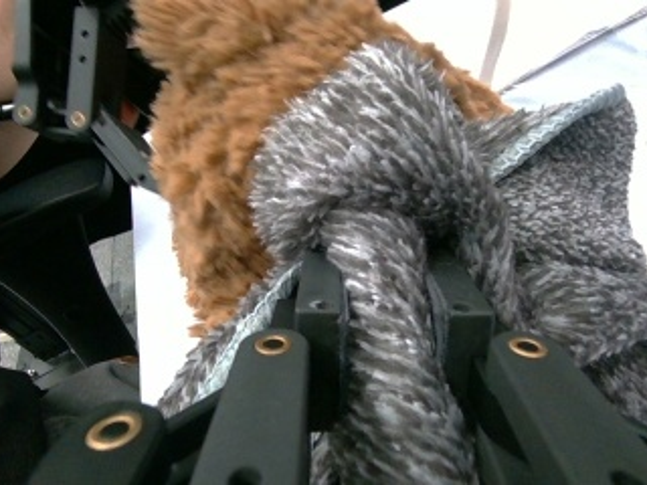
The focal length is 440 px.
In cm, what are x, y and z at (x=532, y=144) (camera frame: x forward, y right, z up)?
(10.8, 5.2, 2.4)

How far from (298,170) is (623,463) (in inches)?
2.78

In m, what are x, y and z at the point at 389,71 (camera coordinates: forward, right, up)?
(0.089, 0.013, 0.035)

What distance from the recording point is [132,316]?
4.588 feet

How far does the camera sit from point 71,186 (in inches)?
16.79

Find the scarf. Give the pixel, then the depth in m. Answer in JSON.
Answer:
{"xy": [389, 182], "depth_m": 0.085}

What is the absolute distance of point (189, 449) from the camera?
0.065m

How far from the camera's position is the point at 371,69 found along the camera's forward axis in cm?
9.0

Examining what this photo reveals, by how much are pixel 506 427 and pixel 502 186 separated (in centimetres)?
6.6

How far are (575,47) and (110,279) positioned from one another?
1.606 metres

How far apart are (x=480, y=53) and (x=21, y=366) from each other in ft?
5.183

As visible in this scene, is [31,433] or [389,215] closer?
[389,215]

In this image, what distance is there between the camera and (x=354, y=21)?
160mm

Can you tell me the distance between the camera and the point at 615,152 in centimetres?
12.4

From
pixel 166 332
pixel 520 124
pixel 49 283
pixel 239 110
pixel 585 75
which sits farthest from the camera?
pixel 49 283

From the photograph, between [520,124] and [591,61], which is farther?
[591,61]

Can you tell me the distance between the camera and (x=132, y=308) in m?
1.435

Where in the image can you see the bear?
(207, 130)

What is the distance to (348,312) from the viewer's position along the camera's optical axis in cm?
8.0
